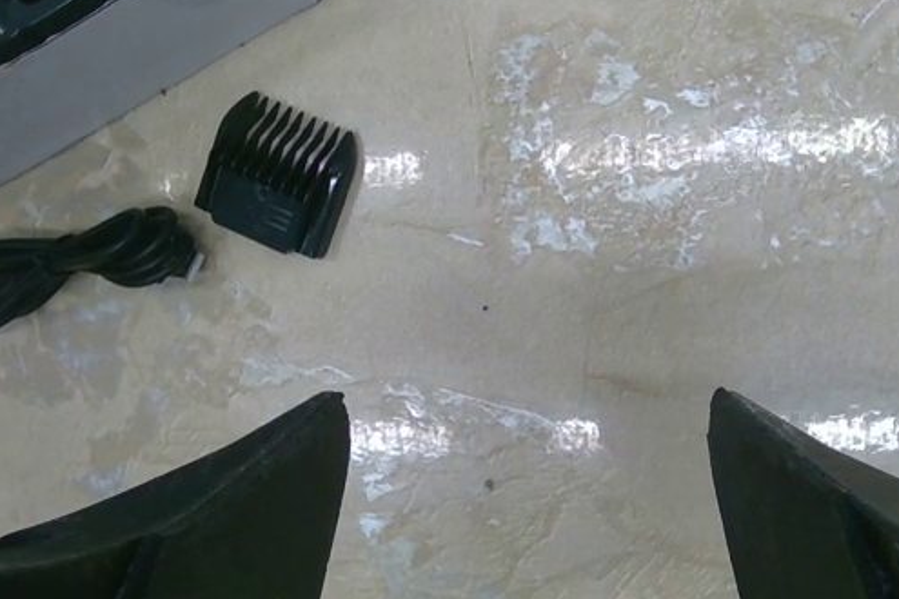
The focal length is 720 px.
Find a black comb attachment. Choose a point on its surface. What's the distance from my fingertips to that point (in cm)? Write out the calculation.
Where the fingertips would meet: at (527, 407), depth ~ 14.9 cm
Black comb attachment: at (284, 166), depth ~ 24.6 cm
Ahead = object depth - fingertip depth = 24.6 - 14.9 = 9.7 cm
Right of the fingertips ~ -8.5 cm
Down from the fingertips ~ -7.2 cm
Total distance = sqrt(ahead**2 + right**2 + down**2) = sqrt(9.7**2 + (-8.5)**2 + (-7.2)**2) = 14.8 cm
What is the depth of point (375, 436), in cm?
26.3
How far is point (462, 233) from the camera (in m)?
0.25
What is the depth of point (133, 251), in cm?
24.3
